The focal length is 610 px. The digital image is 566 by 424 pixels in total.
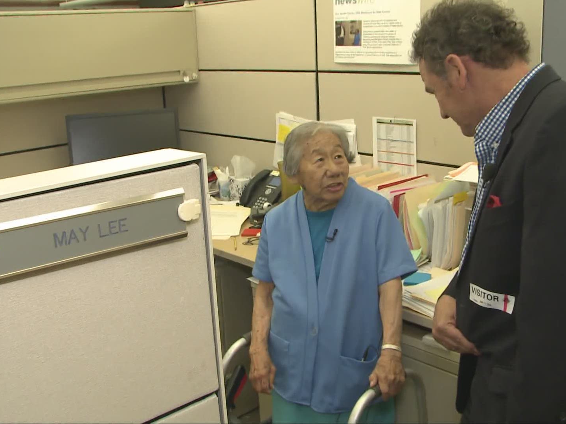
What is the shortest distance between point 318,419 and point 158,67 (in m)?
1.92

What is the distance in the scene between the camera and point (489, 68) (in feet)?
3.91

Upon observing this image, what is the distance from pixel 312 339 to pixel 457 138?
865mm

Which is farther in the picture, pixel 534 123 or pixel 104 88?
pixel 104 88

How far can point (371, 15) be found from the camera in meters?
2.22

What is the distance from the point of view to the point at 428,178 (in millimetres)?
2173

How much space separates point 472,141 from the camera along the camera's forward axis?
2.00 meters

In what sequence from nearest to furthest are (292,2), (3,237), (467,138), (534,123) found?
(3,237) < (534,123) < (467,138) < (292,2)

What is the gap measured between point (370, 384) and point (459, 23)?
0.93m

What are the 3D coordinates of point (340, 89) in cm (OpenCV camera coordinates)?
(23, -49, 244)

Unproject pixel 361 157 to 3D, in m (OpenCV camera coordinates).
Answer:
(0.31, -0.22, 2.44)

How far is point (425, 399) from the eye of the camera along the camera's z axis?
1715 mm

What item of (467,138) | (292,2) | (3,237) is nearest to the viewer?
(3,237)

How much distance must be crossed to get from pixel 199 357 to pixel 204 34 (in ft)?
9.00

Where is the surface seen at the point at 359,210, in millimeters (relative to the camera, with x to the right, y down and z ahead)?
(218, -5, 1724)

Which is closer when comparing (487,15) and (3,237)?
(3,237)

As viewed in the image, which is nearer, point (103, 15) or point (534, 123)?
point (534, 123)

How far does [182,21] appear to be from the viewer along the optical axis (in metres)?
3.01

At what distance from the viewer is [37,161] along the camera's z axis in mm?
2940

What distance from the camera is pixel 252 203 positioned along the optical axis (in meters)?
2.71

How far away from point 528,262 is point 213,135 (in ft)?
7.63

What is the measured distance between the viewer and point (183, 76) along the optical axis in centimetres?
309

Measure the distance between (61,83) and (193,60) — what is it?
70cm
